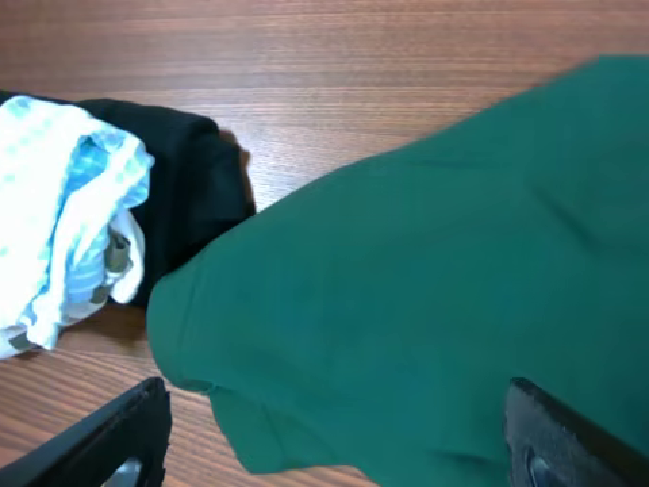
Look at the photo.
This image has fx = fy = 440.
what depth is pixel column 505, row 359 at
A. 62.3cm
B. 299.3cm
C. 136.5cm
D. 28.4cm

D

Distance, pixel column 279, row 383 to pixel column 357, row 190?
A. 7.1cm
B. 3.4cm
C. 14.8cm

C

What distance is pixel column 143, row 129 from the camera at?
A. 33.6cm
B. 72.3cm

A

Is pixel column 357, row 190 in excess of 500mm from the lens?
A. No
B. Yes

A

